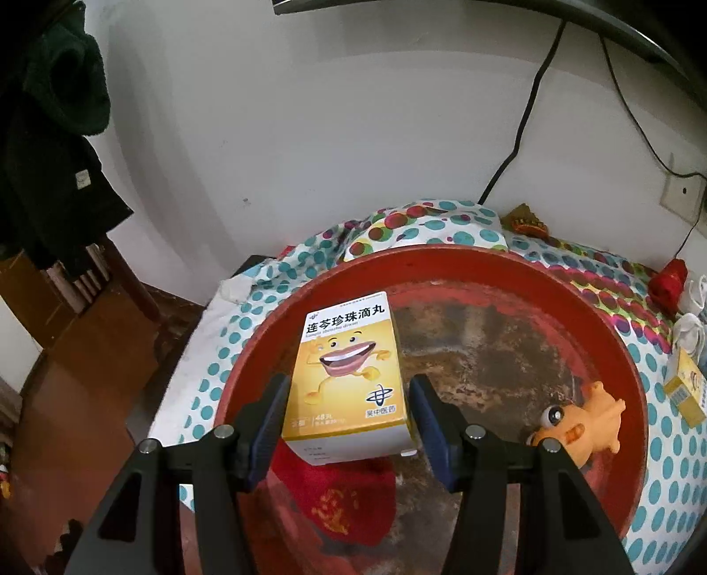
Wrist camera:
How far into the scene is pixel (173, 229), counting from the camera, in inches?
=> 29.0 in.
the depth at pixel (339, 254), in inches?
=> Roughly 18.1 in from the viewpoint.
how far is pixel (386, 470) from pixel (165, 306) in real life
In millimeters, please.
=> Close to 1418 mm.
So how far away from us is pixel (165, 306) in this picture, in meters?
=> The depth is 1.171 m.
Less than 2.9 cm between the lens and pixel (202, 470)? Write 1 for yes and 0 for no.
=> 0
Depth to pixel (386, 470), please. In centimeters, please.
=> 14.2 cm, roughly.
